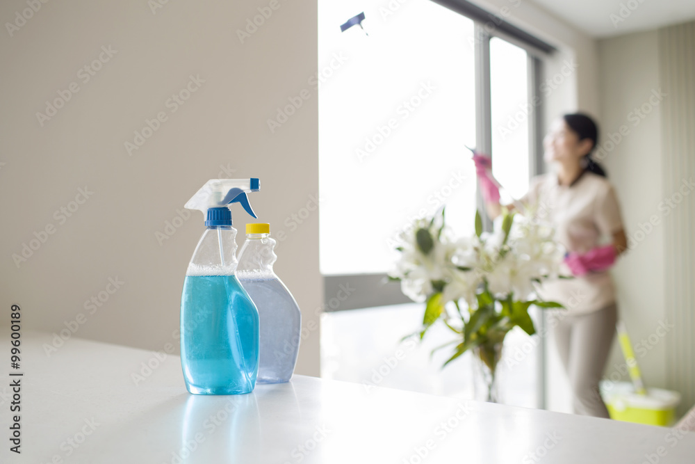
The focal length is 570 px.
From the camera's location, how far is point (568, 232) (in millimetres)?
2414

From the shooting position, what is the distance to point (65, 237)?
1.10m

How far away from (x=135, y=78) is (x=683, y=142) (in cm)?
312

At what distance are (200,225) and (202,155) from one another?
16cm

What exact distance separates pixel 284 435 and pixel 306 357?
1.14 metres

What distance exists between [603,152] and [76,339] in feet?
11.0

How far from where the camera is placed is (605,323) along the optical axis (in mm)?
2283

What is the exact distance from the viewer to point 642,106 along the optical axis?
11.1ft

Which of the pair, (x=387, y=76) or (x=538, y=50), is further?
(x=538, y=50)

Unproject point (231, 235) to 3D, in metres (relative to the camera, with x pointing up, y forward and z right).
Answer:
(0.00, 0.67, -0.14)

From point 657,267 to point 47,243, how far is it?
3.27 metres

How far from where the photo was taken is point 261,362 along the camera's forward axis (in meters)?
0.70

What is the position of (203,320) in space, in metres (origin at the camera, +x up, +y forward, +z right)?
(-0.10, 0.61, -0.16)

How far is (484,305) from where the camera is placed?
3.34 feet

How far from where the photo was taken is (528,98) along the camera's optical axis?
127 inches

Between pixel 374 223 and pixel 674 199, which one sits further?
pixel 674 199

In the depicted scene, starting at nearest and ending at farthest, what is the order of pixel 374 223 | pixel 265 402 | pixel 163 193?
pixel 265 402 → pixel 163 193 → pixel 374 223

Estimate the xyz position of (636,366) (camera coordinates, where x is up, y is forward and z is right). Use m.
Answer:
(-0.78, 3.31, 1.68)

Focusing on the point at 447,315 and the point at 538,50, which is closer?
the point at 447,315

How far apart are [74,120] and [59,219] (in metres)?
0.19

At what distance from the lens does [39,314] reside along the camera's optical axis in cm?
107

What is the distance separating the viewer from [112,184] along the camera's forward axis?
117 cm

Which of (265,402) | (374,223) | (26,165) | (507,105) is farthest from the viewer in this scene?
(507,105)
